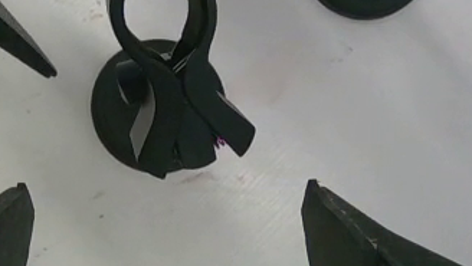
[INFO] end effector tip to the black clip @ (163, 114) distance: 0.10 m
